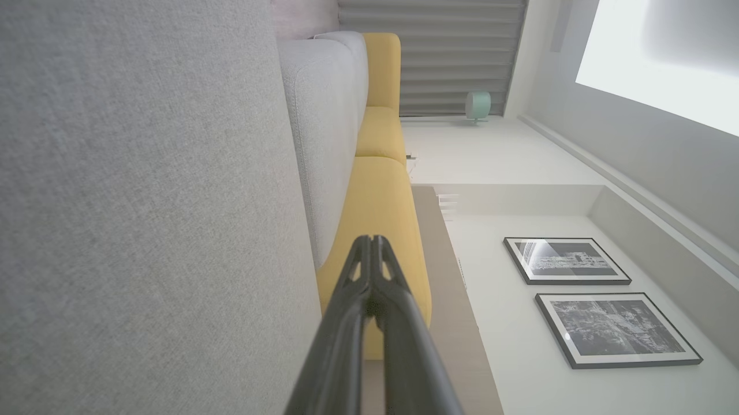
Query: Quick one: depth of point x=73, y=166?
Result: 4.5 in.
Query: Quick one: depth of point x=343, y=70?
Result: 40.9 in.
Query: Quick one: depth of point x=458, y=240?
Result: 77.6 in.
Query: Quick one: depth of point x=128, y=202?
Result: 5.5 in.
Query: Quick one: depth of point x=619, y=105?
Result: 85.4 in.
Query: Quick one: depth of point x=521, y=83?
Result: 133.8 in.
